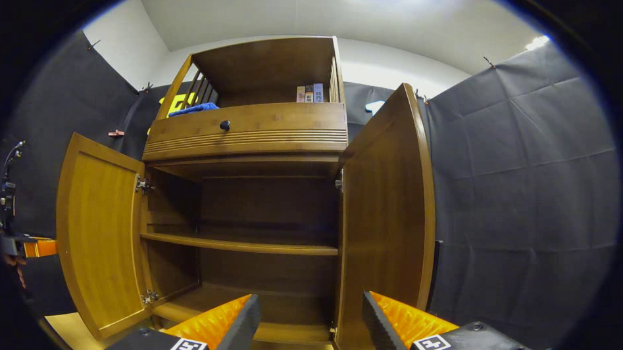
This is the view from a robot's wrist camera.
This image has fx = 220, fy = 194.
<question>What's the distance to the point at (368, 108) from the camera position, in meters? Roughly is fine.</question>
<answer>It's about 1.21 m away.</answer>
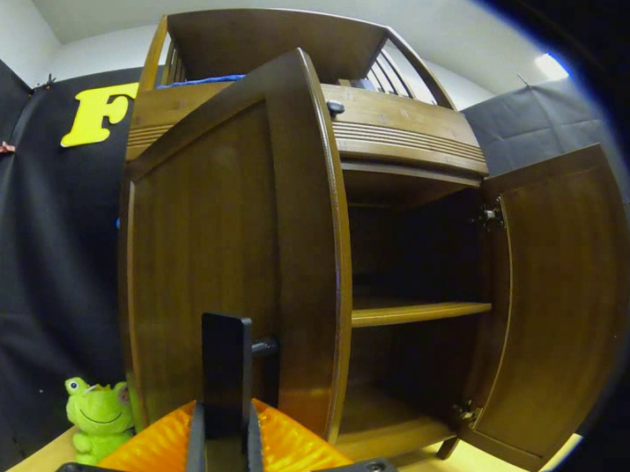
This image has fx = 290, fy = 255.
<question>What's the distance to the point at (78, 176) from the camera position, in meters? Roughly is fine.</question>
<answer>It's about 0.63 m away.</answer>
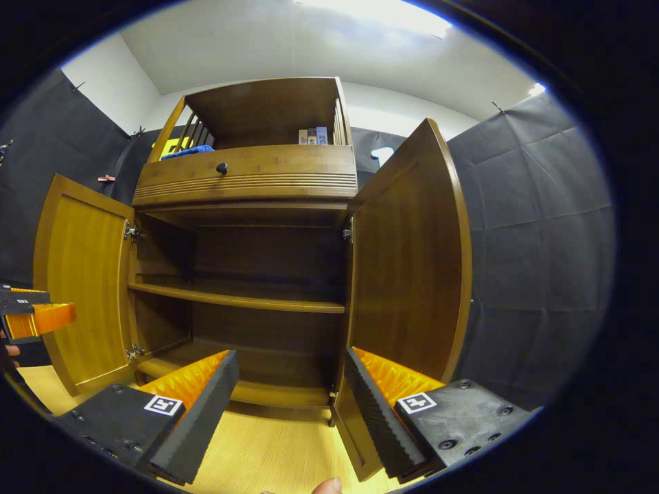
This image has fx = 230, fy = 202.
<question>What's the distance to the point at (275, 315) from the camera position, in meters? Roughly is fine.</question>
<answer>It's about 0.73 m away.</answer>
